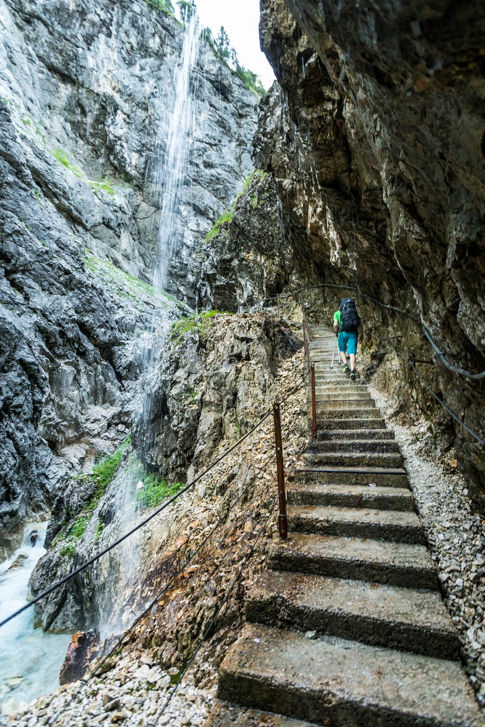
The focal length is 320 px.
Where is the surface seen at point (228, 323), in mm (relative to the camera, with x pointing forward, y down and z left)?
(9086, -1158, 409)

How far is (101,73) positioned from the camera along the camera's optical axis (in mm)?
29547

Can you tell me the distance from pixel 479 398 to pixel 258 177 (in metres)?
16.9

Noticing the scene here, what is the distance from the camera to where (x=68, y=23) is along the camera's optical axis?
28188mm

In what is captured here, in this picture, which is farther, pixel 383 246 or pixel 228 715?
pixel 383 246

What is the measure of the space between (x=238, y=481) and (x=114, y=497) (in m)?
5.51

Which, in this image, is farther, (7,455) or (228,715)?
(7,455)

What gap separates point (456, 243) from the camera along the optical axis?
8.36ft

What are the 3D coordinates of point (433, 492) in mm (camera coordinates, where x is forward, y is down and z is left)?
(3732, 1520, -2250)

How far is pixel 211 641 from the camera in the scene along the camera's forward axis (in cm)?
304

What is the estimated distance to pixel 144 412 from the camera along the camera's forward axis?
9.56 metres

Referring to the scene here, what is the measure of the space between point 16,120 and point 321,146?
2623 cm

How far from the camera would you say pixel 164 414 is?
351 inches

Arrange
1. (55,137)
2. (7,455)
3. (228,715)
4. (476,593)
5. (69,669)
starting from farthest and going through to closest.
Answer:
(55,137) → (7,455) → (69,669) → (476,593) → (228,715)

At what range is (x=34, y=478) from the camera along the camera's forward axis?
14531 mm

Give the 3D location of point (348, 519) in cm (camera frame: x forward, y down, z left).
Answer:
(345, 170, -115)

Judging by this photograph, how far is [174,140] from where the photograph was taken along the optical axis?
3228cm

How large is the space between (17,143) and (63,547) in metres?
23.9

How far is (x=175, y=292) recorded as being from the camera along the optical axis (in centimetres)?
3053

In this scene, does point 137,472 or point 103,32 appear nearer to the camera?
point 137,472

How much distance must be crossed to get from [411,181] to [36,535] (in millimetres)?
16944

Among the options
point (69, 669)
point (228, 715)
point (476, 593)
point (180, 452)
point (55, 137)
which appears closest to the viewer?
point (228, 715)

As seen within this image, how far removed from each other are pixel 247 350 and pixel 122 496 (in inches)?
215
